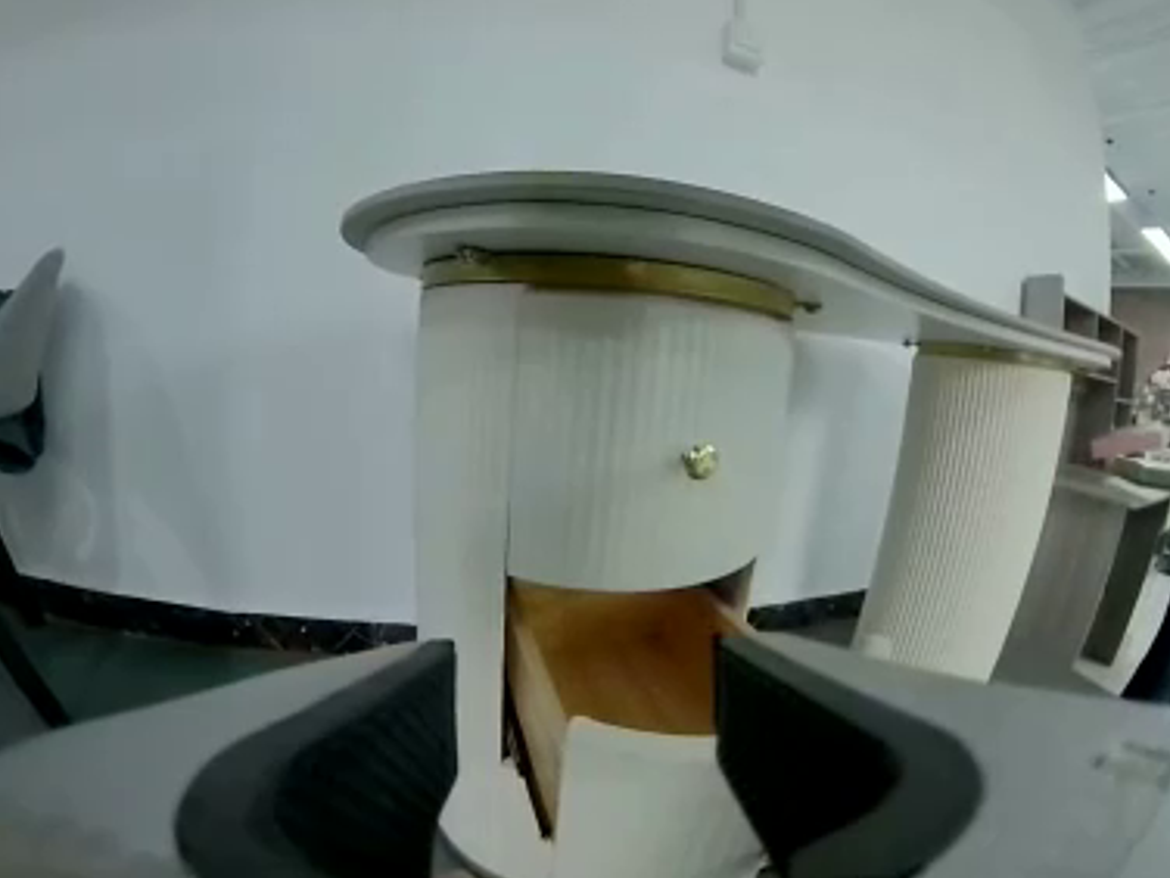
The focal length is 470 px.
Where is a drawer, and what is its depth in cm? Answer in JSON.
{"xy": [617, 381], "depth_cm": 32.2}
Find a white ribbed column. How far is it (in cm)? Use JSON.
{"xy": [984, 418], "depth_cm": 58.8}
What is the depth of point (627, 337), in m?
0.318
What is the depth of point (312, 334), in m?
0.741
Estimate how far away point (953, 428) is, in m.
0.628
